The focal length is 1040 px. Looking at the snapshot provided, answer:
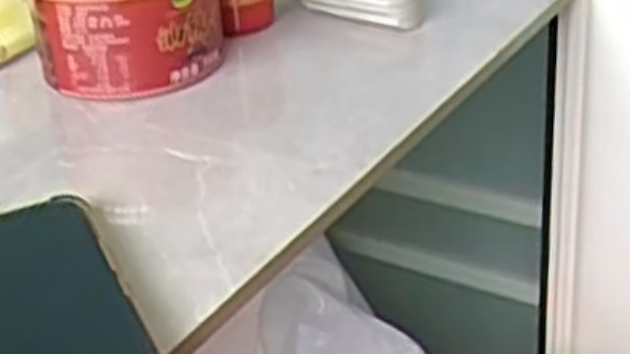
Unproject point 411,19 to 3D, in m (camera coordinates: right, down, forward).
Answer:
(0.053, -0.087, 0.577)

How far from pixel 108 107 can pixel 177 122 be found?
0.049 metres

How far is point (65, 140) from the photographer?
492mm

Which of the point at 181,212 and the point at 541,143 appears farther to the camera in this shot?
the point at 541,143

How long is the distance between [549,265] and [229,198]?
0.408m

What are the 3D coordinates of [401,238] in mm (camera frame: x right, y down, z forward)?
(68, 49, 831)

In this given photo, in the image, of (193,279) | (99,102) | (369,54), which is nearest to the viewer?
(193,279)

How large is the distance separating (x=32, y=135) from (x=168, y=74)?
78mm

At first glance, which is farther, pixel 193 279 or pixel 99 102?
pixel 99 102

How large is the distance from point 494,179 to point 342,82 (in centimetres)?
29.9

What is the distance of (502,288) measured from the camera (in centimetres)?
80.5

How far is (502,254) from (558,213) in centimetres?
5.5

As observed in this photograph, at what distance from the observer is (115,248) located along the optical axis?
392 mm

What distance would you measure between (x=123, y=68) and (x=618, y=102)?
401mm

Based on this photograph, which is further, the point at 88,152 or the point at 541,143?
the point at 541,143

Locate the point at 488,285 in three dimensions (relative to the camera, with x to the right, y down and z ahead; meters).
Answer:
(0.132, 0.083, 0.811)

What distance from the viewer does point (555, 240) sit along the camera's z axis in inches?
30.30

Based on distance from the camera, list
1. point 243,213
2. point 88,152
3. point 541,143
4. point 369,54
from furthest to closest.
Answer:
point 541,143 > point 369,54 > point 88,152 > point 243,213

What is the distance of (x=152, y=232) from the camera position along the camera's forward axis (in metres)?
0.412

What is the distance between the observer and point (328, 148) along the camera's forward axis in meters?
0.458

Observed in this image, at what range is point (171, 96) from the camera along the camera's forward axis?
52.7 centimetres

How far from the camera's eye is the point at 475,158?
2.496ft

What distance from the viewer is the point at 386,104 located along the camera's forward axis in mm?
506
